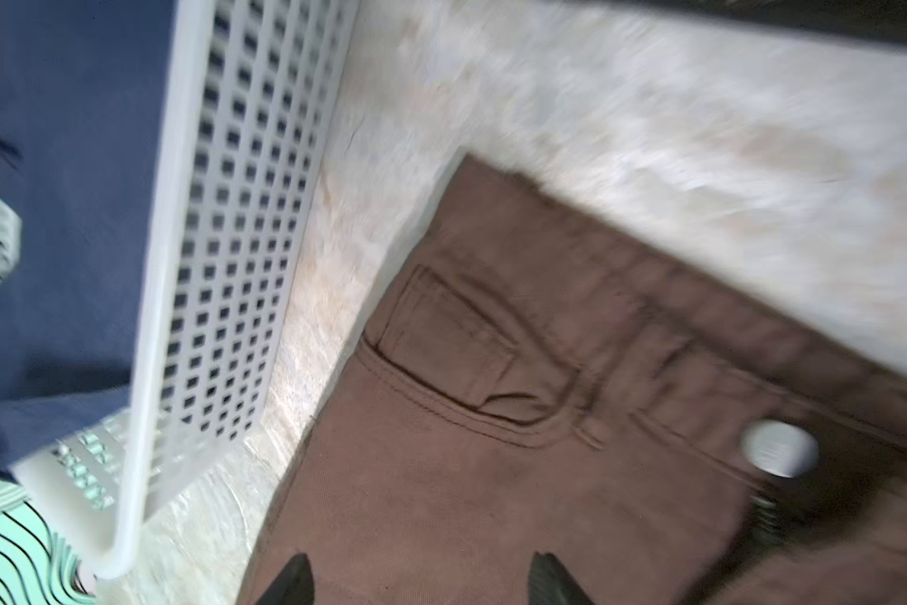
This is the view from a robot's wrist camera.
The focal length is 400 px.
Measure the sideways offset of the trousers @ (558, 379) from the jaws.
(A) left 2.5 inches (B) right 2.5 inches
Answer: (B) right 2.5 inches
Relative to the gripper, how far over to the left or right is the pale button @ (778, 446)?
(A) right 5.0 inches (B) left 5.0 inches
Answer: (A) right 5.0 inches
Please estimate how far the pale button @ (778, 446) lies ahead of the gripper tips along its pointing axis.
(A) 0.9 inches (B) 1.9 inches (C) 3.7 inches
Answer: (B) 1.9 inches
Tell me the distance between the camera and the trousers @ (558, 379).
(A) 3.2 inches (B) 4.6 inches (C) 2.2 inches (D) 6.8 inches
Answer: (D) 6.8 inches
